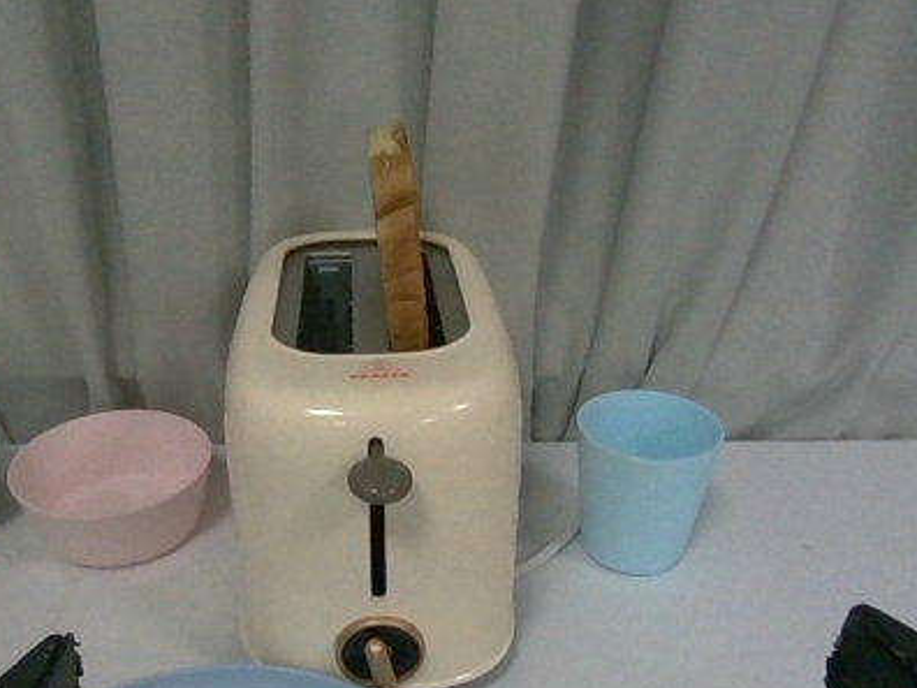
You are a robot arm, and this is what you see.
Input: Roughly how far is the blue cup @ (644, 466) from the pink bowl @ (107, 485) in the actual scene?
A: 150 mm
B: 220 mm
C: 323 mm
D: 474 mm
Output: C
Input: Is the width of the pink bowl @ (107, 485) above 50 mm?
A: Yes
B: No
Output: A
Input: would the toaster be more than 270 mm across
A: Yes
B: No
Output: B
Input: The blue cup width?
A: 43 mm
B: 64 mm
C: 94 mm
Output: B
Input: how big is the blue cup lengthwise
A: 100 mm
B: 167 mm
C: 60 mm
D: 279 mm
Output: A
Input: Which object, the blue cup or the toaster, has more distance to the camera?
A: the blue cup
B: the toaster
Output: A
